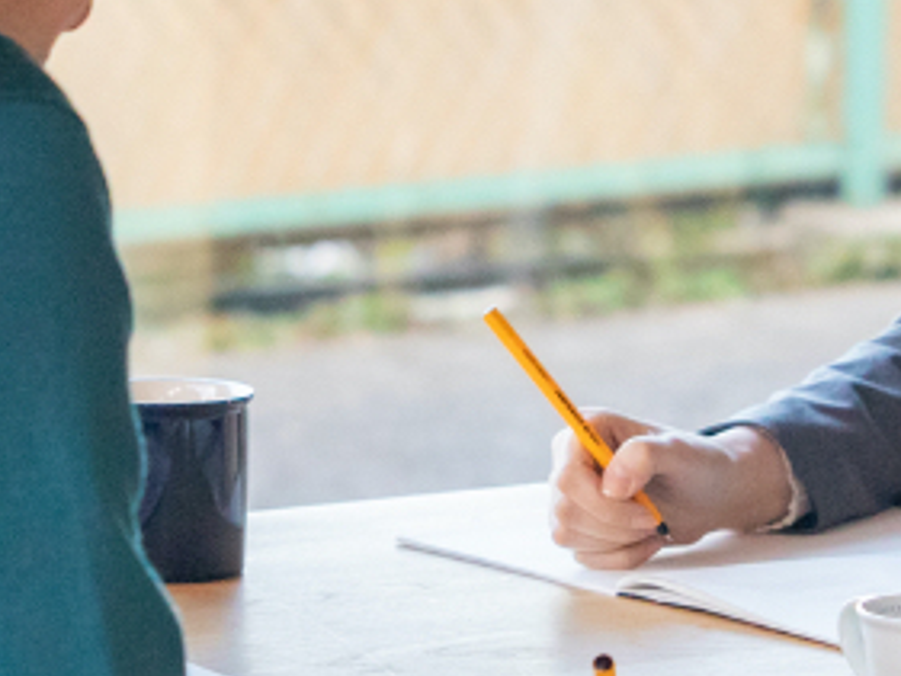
| distance from camera to the yellow pencil at (565, 408) | 1.8 m |
| the white paper at (835, 571) z-depth | 1.9 m |
